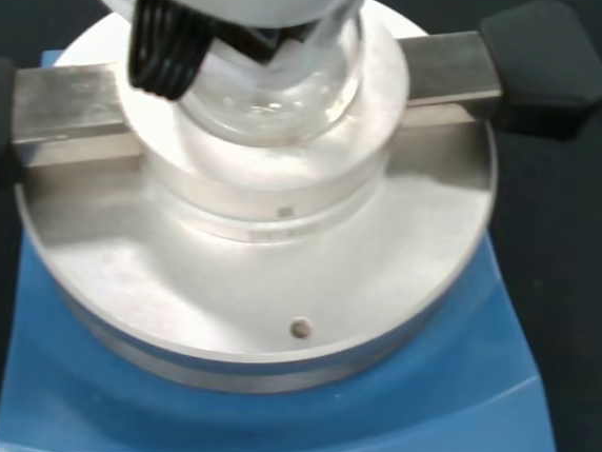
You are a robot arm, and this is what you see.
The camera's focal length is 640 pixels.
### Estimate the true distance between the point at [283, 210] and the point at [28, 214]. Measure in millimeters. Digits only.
71

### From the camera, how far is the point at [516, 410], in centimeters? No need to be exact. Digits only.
19

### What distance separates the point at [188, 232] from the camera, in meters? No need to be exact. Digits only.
0.18

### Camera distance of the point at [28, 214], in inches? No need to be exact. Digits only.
7

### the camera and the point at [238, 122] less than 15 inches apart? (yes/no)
yes

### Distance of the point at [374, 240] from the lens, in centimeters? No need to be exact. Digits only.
18

